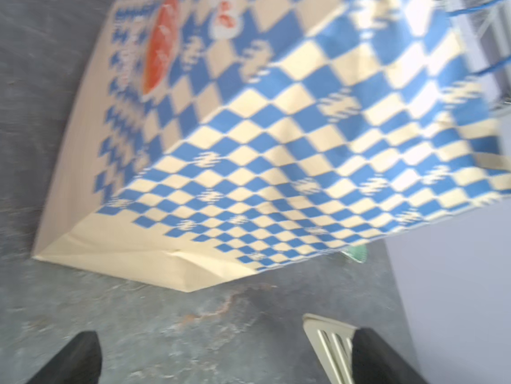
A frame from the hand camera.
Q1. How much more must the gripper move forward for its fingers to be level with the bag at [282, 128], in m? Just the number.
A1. 0.056

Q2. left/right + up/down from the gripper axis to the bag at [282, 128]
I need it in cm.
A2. 2.6 right, then 4.9 up

